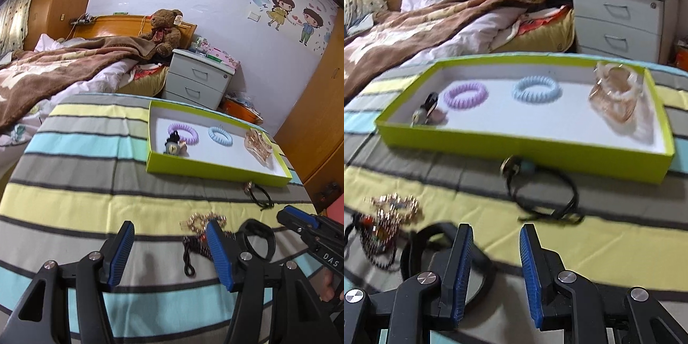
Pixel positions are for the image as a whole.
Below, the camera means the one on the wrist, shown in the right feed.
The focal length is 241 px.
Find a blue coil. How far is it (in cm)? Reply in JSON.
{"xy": [537, 90], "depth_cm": 26.7}
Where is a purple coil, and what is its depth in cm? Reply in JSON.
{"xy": [466, 96], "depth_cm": 28.5}
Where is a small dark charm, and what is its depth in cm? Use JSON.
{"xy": [428, 111], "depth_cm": 25.1}
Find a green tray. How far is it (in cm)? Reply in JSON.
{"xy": [520, 144], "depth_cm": 17.7}
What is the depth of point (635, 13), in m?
0.62
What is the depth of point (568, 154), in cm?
16.6
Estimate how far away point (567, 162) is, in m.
0.17
